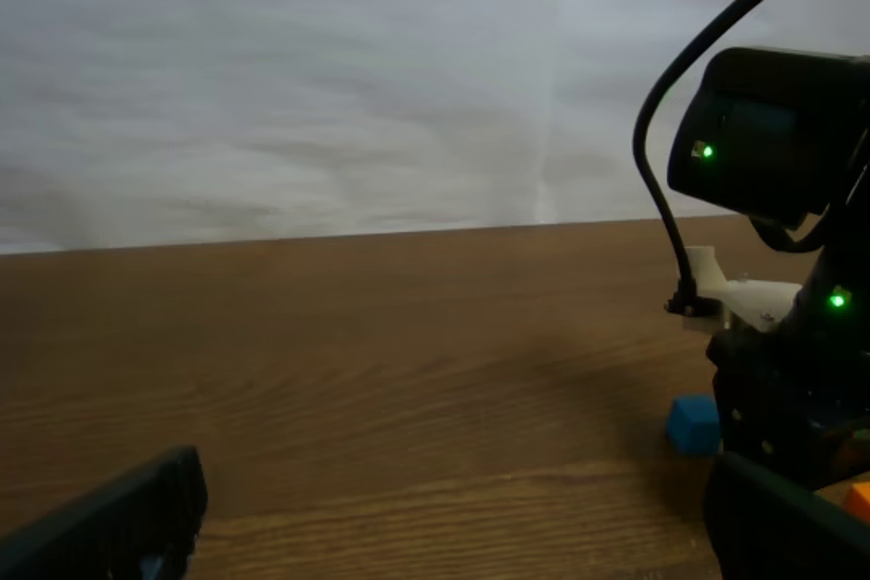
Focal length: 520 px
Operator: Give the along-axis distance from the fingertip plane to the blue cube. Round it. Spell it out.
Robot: Twenty centimetres
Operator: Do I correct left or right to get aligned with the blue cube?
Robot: Right
